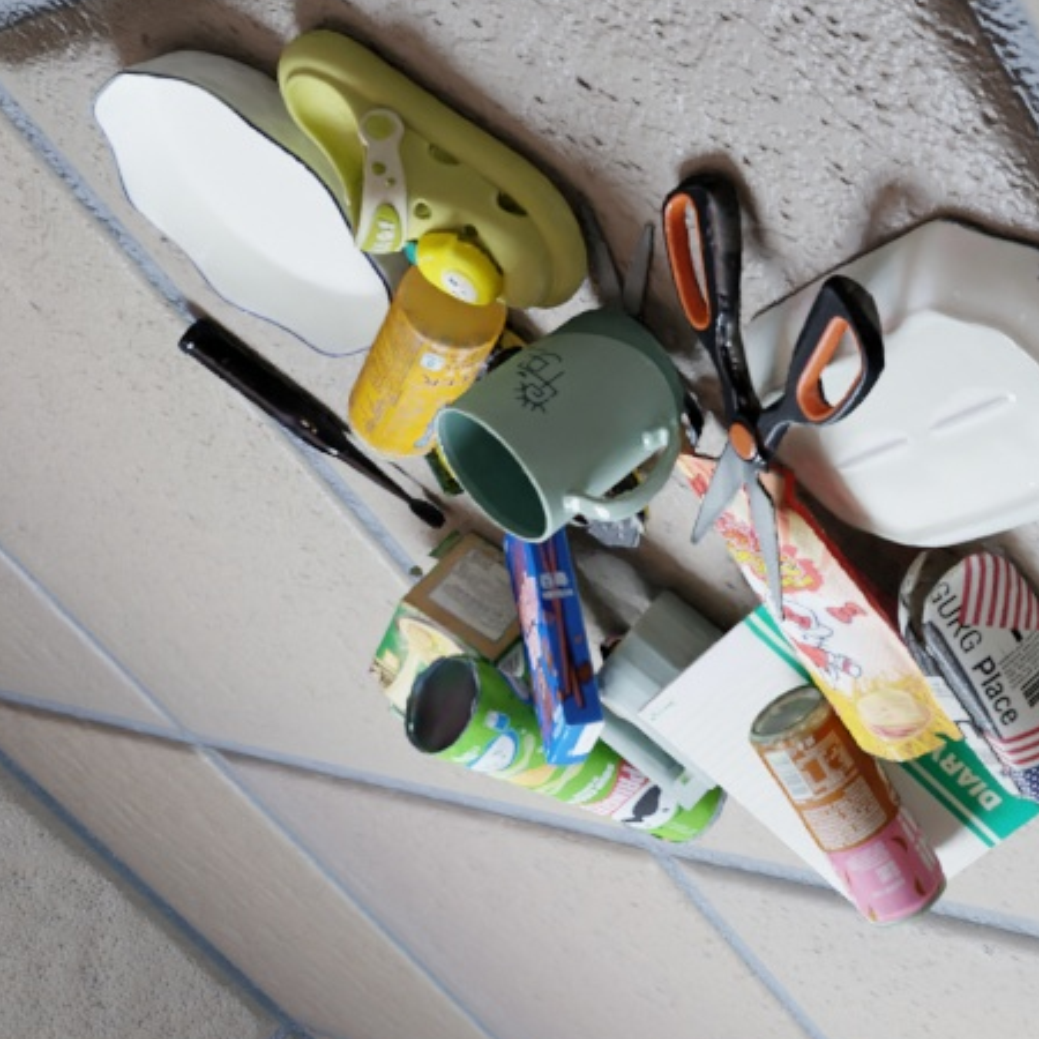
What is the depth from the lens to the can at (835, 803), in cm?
123.8
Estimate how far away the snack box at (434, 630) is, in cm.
145.0
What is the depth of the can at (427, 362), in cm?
116.0
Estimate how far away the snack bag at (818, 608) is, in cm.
113.3
